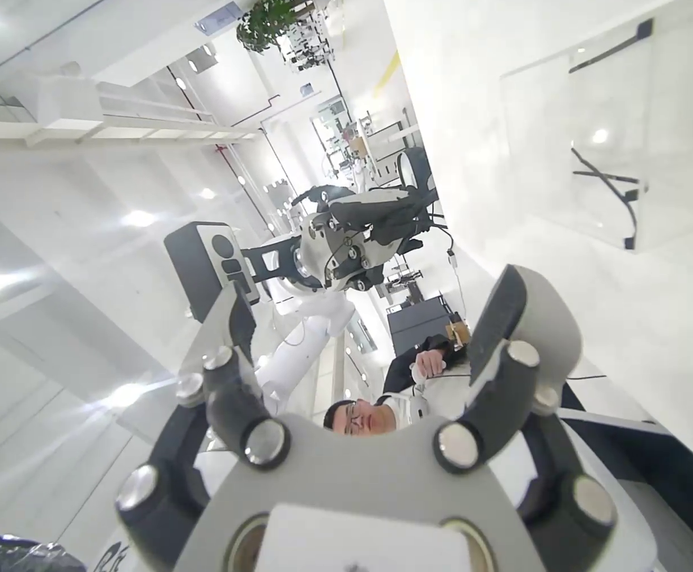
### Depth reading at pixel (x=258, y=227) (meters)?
about 6.20 m

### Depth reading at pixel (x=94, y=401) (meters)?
about 3.48 m

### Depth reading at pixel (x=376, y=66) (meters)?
about 3.09 m

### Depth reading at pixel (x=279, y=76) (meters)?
about 5.07 m

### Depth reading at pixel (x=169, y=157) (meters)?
about 4.97 m

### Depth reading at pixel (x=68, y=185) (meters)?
about 3.73 m

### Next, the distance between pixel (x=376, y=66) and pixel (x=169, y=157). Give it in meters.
about 4.28 m

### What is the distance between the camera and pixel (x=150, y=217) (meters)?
about 4.48 m

